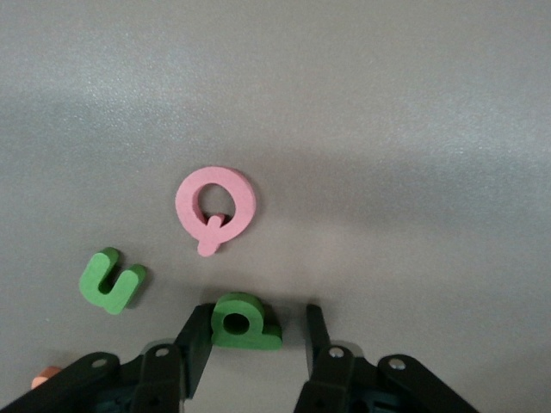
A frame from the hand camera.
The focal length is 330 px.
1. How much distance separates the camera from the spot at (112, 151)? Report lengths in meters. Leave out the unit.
0.144
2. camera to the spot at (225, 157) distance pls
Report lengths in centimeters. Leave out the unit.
14.3
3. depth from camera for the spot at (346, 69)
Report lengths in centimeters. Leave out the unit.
13.4
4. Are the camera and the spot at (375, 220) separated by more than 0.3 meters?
no
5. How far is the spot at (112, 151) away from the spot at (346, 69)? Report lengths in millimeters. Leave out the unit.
105
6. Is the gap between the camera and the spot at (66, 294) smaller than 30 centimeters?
yes
